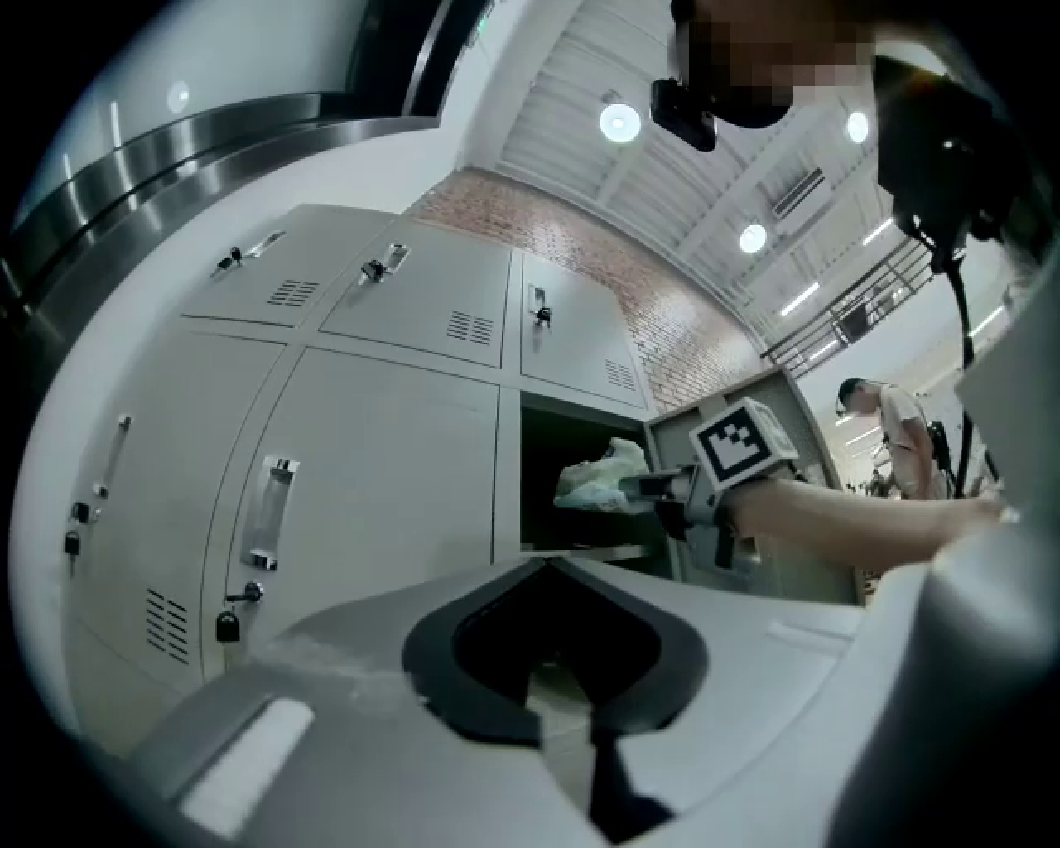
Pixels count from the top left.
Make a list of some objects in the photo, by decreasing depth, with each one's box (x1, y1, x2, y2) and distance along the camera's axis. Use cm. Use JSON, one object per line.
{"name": "gray metal locker", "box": [522, 255, 644, 409], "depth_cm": 48.1}
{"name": "gray metal locker", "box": [321, 220, 512, 368], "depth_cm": 38.1}
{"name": "gray metal locker", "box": [227, 349, 499, 649], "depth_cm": 21.8}

